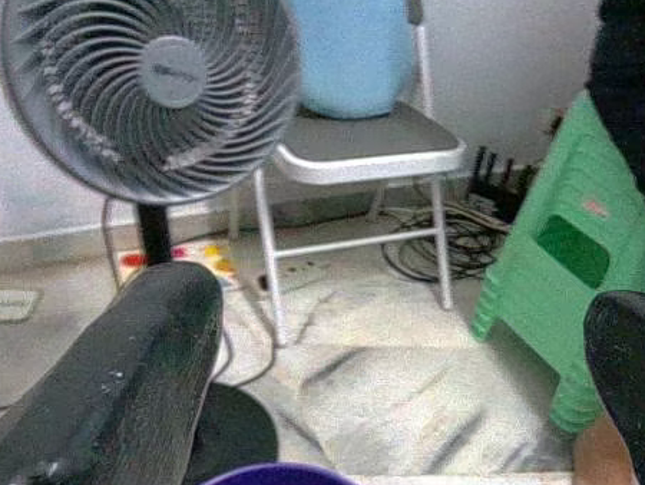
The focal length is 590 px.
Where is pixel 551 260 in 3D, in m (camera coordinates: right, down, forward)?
(0.418, 0.033, 1.033)

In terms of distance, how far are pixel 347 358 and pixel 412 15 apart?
71.7 centimetres

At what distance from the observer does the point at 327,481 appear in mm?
606

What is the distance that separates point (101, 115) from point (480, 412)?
832mm

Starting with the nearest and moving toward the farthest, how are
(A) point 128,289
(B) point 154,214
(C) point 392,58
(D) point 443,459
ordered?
1. (A) point 128,289
2. (B) point 154,214
3. (D) point 443,459
4. (C) point 392,58

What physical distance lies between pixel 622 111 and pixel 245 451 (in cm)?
77.0

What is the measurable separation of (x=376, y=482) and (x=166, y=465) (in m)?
0.92

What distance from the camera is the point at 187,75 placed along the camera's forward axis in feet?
1.77

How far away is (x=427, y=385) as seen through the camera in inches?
43.04

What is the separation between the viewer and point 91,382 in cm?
6.4

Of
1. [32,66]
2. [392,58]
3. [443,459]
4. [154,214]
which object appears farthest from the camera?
[392,58]

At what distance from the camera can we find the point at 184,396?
0.08m

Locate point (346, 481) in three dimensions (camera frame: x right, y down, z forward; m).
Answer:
(0.025, 0.251, 0.600)

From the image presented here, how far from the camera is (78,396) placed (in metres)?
0.06

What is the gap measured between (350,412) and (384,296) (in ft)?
1.09

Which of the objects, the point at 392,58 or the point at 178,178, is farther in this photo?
the point at 392,58

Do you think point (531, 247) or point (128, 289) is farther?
point (531, 247)

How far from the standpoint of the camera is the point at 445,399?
1.07m

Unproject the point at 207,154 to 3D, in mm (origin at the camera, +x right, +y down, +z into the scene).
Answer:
(-112, -86, 585)

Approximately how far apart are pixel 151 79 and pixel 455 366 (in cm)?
83.7

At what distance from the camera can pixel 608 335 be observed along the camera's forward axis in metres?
0.09

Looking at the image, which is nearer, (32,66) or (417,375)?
(32,66)

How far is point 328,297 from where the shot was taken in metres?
1.27
